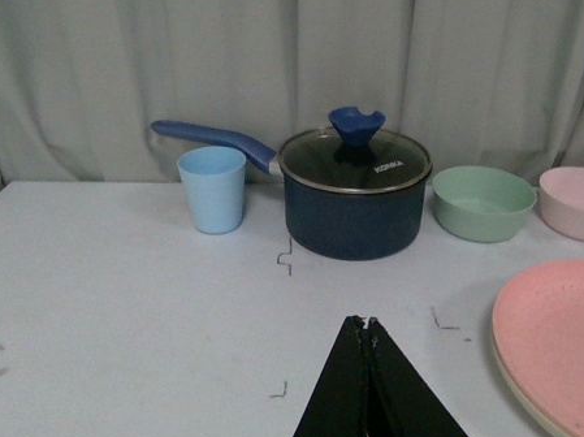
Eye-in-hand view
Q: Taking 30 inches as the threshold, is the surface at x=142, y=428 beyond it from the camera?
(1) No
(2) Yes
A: 1
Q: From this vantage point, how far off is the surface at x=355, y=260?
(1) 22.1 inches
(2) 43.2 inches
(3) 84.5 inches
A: 1
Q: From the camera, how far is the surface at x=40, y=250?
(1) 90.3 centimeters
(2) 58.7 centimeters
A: 2
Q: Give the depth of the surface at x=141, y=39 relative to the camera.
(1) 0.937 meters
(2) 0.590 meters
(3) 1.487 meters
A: 2
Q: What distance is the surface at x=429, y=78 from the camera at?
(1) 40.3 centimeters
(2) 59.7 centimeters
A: 2
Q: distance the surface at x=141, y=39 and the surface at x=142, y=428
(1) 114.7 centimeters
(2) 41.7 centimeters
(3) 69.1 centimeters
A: 2
